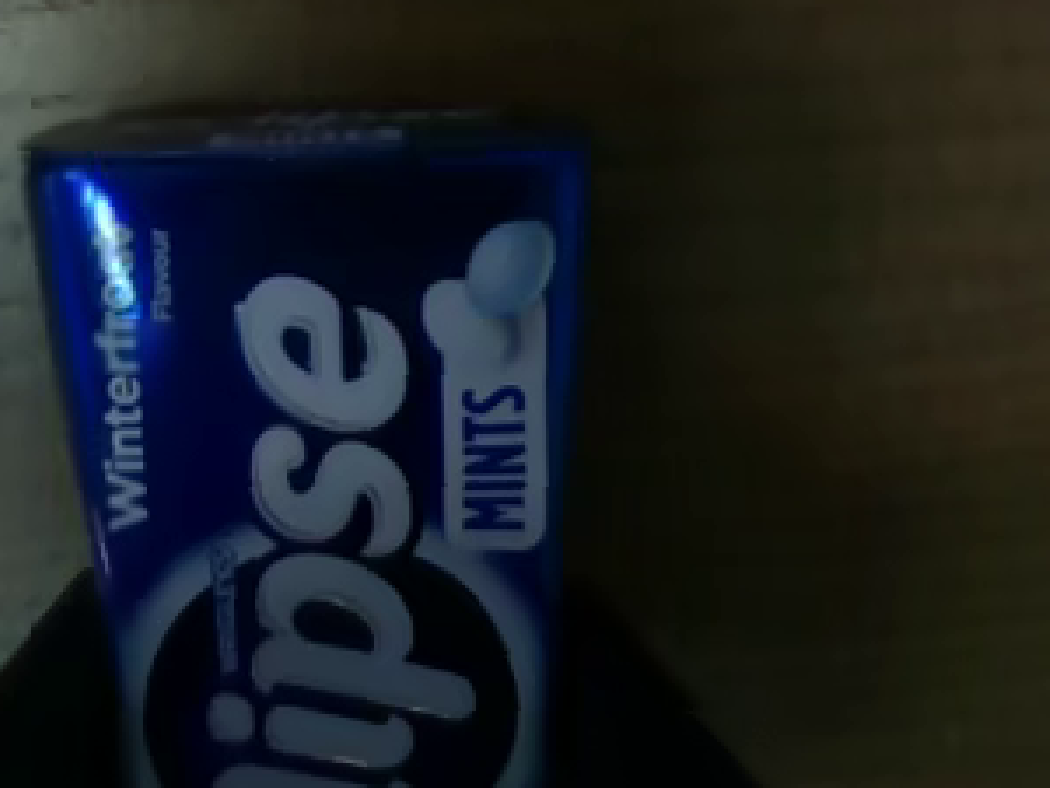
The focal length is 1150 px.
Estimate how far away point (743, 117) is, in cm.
9.6
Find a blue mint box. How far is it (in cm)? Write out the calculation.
Location: (316, 471)
Endpoints: (81, 487), (560, 477)
Size in pixels = sqrt((560 - 81)**2 + (487 - 477)**2) = 479 px
Actual size ~ 3.1 cm
Distance from the camera = focal length * actual size / size in pixels = 1150 * 3.1 / 479 = 7.4 cm
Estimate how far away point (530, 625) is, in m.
0.075
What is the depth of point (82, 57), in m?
0.094
